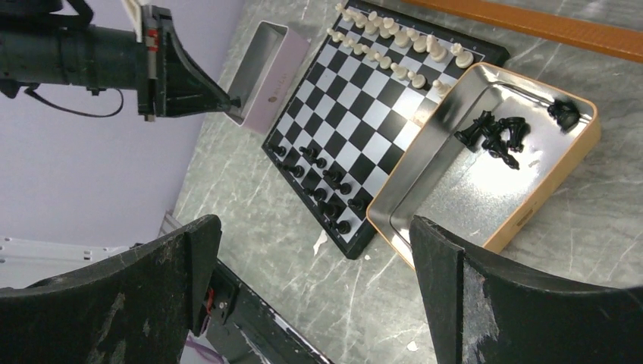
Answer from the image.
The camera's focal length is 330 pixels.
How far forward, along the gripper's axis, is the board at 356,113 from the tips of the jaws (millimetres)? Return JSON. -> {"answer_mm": 272}
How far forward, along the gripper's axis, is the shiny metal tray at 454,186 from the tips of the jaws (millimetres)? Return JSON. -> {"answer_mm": 135}
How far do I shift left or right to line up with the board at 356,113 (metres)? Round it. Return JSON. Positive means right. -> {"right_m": 0.04}
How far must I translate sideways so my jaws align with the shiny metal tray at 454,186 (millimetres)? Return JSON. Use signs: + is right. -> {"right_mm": 138}
